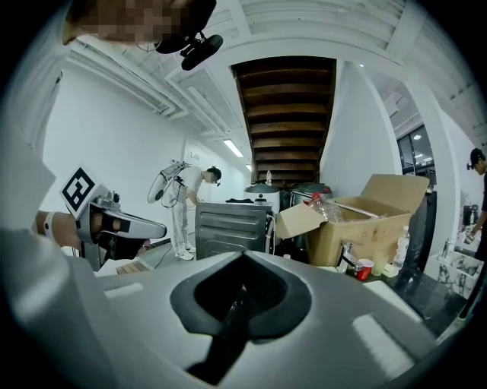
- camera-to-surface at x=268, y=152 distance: 2.15 meters
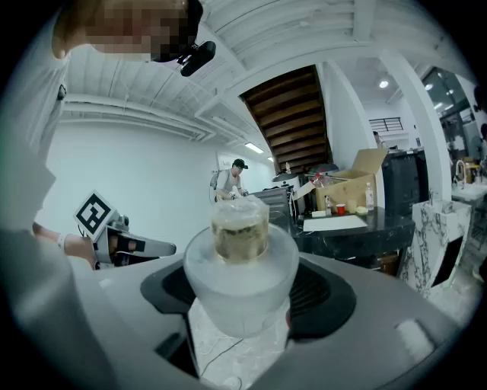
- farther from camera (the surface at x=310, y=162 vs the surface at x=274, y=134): the surface at x=310, y=162
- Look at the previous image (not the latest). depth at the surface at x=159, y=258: 1.28 meters
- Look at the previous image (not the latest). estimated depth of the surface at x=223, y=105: 1.85 meters
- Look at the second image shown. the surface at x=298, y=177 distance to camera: 2.06 meters
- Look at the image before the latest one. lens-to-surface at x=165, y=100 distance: 1.29 meters
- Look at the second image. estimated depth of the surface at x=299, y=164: 2.85 meters
